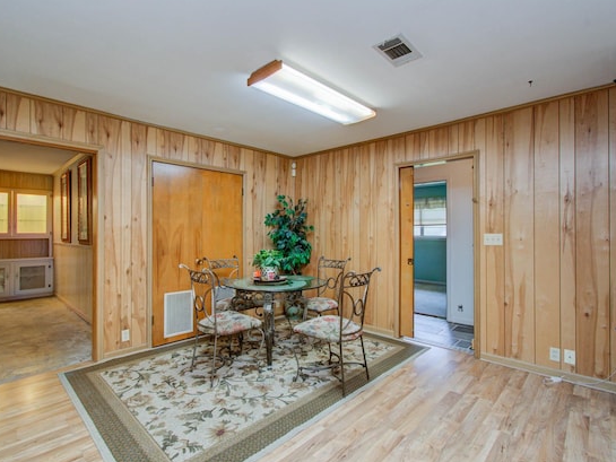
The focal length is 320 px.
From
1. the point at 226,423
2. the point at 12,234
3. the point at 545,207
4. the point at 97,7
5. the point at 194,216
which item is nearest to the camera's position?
the point at 97,7

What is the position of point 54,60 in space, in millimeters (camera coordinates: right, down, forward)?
(-1783, -1199, 2161)

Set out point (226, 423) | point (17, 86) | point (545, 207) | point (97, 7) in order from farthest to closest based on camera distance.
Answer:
point (545, 207) → point (17, 86) → point (226, 423) → point (97, 7)

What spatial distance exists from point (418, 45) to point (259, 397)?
2.75m

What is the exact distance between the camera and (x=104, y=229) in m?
3.14

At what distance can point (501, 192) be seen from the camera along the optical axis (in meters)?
3.28

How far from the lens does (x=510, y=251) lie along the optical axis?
3.22 m

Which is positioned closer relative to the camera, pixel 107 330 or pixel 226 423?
pixel 226 423

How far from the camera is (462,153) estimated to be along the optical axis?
352 centimetres

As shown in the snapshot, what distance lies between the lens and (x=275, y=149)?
464 cm

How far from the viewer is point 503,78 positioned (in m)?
2.60

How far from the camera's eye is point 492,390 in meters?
2.71

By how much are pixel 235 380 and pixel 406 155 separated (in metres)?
3.10

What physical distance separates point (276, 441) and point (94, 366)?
6.87 ft

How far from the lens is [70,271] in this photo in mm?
5351

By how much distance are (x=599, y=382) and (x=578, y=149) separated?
77.0 inches

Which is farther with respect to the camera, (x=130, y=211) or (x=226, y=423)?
(x=130, y=211)

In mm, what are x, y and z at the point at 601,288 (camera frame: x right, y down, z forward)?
(2417, 476, 2768)

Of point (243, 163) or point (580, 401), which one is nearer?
point (580, 401)

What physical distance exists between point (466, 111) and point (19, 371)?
4958mm

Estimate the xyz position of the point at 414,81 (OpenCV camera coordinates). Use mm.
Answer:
(848, -1203, 2626)

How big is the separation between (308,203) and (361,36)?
3.09 metres

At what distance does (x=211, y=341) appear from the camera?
3.66 meters
